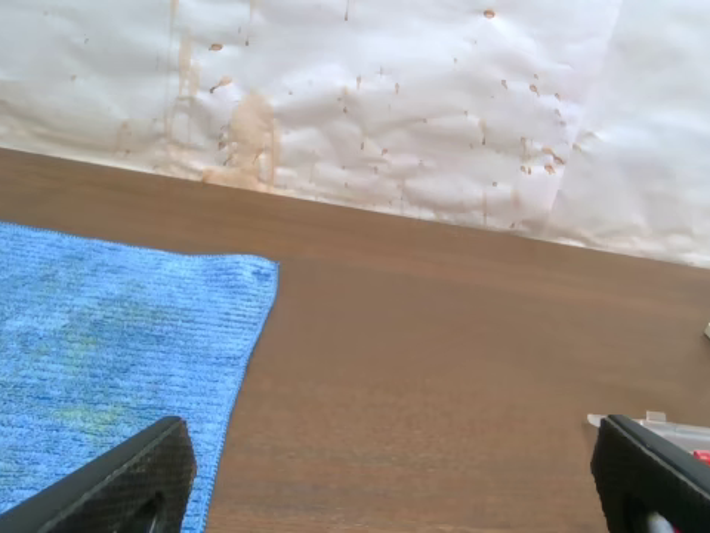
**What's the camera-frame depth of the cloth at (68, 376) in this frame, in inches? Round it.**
Its depth is about 12 inches.

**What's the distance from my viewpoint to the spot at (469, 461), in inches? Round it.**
The spot at (469, 461) sits about 12 inches away.

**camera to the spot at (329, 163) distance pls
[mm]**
I'd say 594 millimeters.

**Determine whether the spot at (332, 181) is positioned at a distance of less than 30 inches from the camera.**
Yes.

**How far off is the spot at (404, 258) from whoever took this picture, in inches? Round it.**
Roughly 20 inches.

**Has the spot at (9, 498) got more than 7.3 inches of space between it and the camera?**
Yes.

